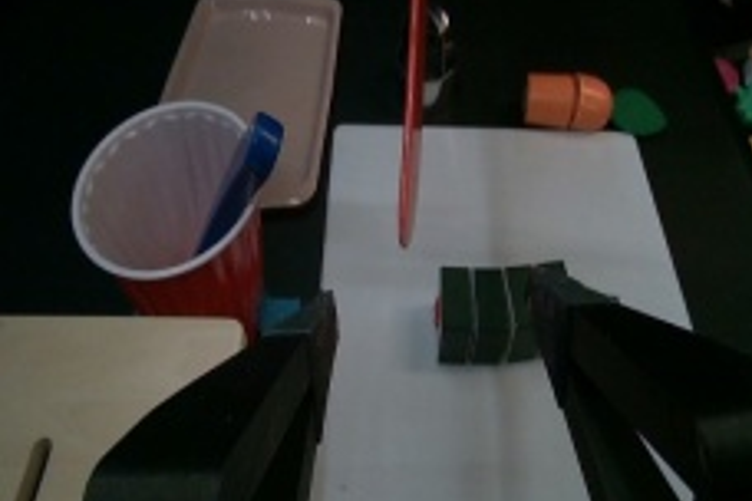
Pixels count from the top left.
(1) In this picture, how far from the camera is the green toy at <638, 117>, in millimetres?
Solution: approximately 481 mm
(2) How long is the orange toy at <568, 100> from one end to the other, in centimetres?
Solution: approximately 7.8 cm
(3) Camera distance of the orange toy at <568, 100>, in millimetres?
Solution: approximately 460 mm
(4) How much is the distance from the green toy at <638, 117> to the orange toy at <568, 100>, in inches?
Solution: approximately 3.0 in
